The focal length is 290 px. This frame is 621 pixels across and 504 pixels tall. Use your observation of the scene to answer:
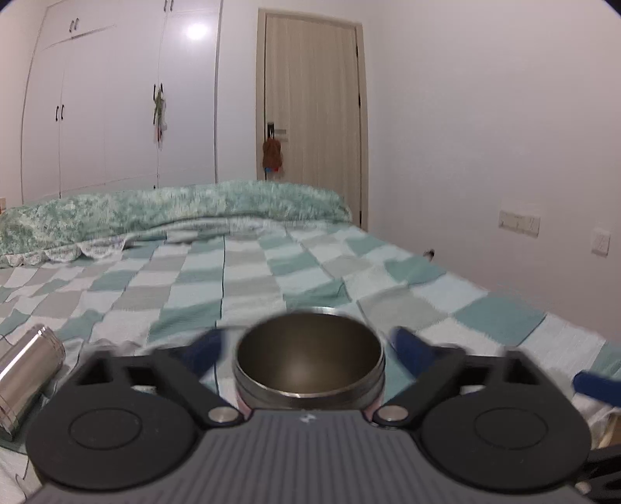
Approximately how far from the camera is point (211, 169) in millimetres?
1951

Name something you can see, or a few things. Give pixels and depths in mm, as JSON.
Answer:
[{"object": "folded green quilt", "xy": [174, 209], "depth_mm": 873}, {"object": "cup", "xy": [309, 364], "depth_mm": 161}]

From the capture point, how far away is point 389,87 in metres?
1.922

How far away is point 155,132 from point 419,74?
6.187 feet

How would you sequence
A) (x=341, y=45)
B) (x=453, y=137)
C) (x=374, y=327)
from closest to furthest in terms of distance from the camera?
(x=374, y=327)
(x=453, y=137)
(x=341, y=45)

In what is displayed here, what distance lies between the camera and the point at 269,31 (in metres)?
1.776

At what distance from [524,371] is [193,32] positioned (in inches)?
98.92

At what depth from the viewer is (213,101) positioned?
1816 millimetres

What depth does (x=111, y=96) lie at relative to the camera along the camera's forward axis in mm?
1519

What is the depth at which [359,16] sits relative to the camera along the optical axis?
195.4 centimetres

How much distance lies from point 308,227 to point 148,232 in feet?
1.697

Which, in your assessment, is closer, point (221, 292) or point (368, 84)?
point (221, 292)

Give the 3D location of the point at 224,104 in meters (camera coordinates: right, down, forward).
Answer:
(-0.636, -1.112, 1.851)

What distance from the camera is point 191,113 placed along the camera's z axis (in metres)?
1.787

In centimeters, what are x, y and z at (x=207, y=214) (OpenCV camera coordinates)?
(-33.3, -13.7, 88.7)

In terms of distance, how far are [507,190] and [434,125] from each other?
672 millimetres

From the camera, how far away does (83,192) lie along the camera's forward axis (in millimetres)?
1632

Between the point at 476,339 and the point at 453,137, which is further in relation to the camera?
the point at 453,137
